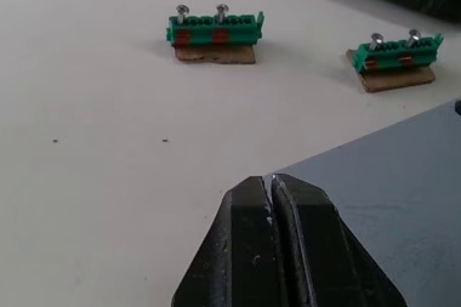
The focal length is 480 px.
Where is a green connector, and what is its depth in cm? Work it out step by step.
Position in the image: (390, 55)
Endpoints: (353, 59), (436, 49)
Span in pixels = sqrt((436 - 353)^2 + (59 - 49)^2) = 84 px
Real span: about 4.2 cm
Distance = focal length * real span / span in pixels = 480 * 4.2 / 84 = 24.0 cm
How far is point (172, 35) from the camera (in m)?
0.232
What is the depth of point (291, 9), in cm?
27.1
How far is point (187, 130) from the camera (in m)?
0.215
